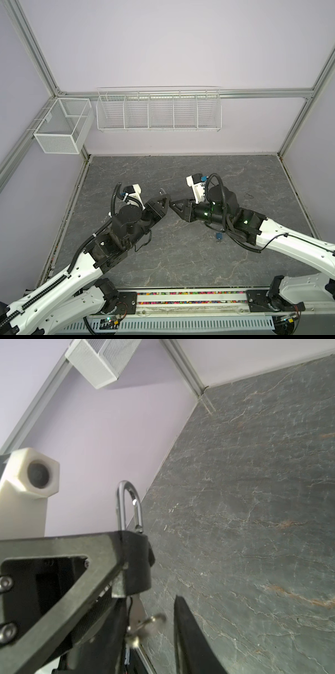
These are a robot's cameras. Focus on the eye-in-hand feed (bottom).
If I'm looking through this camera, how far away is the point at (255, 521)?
374 mm
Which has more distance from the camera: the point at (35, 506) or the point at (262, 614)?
the point at (262, 614)
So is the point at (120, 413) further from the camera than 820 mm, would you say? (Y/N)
N
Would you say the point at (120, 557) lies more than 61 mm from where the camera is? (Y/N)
Y
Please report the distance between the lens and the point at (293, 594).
295 mm
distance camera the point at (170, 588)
428 mm
